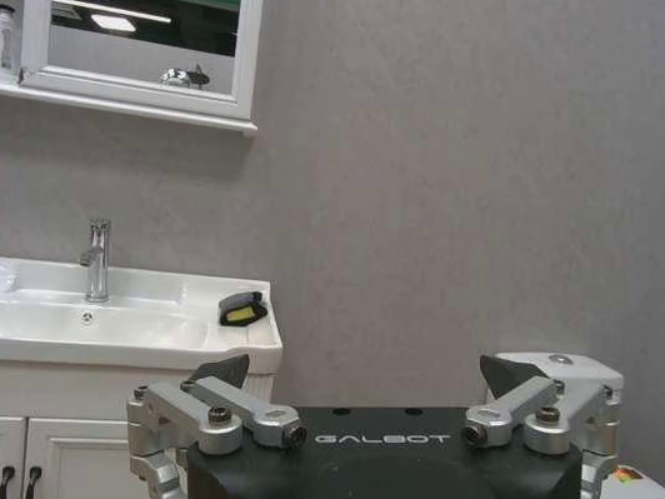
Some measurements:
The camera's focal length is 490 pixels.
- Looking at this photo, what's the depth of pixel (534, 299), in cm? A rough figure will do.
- Approximately 144 cm.
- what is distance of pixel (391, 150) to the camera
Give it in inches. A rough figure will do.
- 51 in.
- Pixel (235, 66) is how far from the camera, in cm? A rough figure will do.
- Somewhere near 109 cm.
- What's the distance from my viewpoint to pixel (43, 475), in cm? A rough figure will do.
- It's roughly 78 cm from the lens.
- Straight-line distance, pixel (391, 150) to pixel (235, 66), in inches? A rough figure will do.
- Close to 18 in.
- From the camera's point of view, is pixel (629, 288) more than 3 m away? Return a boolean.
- False
